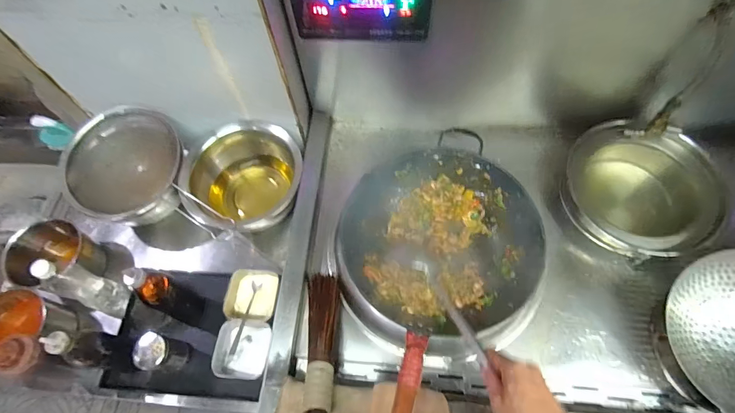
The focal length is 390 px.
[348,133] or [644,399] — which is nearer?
[644,399]

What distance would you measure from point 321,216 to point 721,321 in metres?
0.820

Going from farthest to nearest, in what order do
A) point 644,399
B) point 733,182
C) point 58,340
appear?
1. point 733,182
2. point 644,399
3. point 58,340

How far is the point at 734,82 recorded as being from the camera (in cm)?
99.0

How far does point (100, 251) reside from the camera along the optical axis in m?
0.898

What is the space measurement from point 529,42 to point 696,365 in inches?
31.18

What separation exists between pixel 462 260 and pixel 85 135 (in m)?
0.873

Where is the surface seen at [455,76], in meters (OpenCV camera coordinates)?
(0.250, -0.370, 1.118)

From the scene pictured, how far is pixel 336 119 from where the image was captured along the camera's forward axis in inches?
39.64

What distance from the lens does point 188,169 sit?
0.862 m

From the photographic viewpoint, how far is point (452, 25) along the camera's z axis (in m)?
1.122

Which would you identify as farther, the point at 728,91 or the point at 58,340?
the point at 728,91

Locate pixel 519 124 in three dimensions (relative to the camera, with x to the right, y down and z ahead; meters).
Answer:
(0.378, -0.204, 0.976)

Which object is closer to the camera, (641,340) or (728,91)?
(641,340)

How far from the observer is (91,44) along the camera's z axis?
79.7 cm

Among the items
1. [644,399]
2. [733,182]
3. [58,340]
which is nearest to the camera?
[58,340]

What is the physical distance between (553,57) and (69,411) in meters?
1.957

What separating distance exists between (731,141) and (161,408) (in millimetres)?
1926

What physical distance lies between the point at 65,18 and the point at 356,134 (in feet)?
2.051

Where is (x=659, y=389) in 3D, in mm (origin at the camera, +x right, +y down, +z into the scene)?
(545, 341, 732)

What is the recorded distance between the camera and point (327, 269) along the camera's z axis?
0.857m

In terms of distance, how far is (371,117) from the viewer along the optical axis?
1031 mm

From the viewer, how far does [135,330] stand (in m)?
0.836
